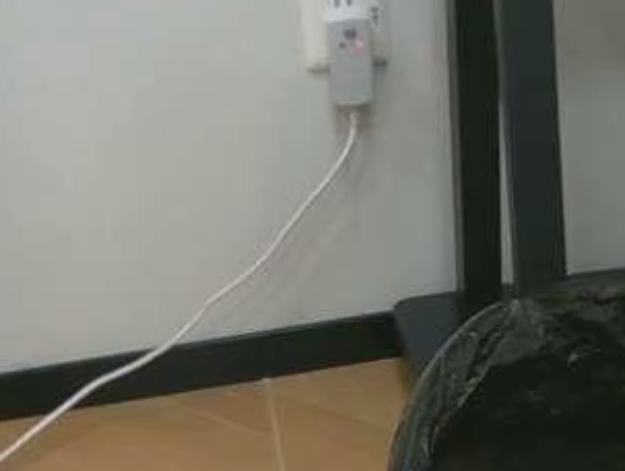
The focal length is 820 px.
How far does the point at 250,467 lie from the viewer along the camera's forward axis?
31.73 inches

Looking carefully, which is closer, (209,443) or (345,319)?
(209,443)

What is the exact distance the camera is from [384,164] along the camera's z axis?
90.7 centimetres

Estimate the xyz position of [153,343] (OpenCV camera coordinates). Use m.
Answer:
(-0.183, 0.127, 0.947)

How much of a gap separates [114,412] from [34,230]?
0.738ft

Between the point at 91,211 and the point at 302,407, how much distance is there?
311 mm

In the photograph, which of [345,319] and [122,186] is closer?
[122,186]

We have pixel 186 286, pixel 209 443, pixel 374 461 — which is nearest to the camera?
pixel 374 461

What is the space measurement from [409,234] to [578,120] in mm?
229

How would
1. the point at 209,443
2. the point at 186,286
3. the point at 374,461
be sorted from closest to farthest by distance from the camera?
1. the point at 374,461
2. the point at 209,443
3. the point at 186,286

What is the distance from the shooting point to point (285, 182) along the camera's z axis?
2.956 ft

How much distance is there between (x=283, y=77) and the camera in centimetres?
86.4

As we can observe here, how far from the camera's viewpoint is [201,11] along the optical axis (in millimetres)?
834

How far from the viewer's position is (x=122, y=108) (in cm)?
85.6

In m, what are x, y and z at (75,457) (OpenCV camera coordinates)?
(-0.253, 0.238, 0.861)

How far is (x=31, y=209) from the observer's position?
87.8 centimetres

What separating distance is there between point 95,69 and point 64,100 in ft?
0.147

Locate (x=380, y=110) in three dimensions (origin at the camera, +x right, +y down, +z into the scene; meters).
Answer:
(0.074, -0.132, 0.887)

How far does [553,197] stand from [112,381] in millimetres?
564

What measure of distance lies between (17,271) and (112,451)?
0.724 feet

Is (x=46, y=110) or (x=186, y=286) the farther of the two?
(x=186, y=286)

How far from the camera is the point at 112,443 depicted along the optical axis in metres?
0.879

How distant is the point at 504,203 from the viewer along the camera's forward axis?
0.917 meters
